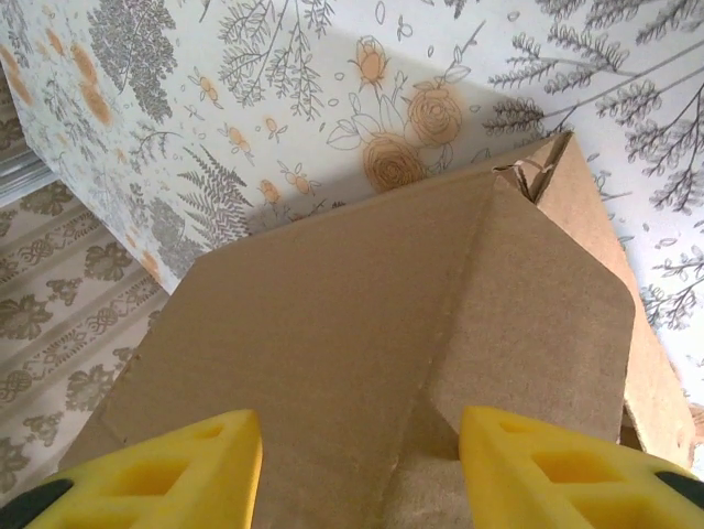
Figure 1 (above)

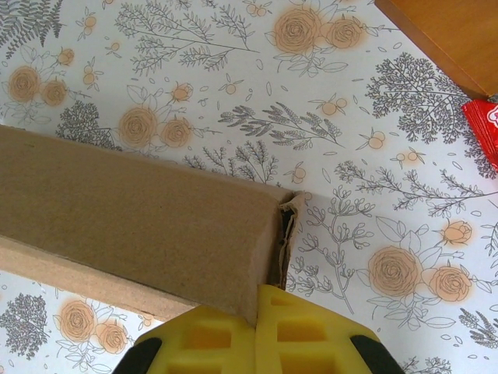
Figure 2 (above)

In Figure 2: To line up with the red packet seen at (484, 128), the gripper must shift right.
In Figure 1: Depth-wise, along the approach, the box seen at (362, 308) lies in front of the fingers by 4.8 centimeters.
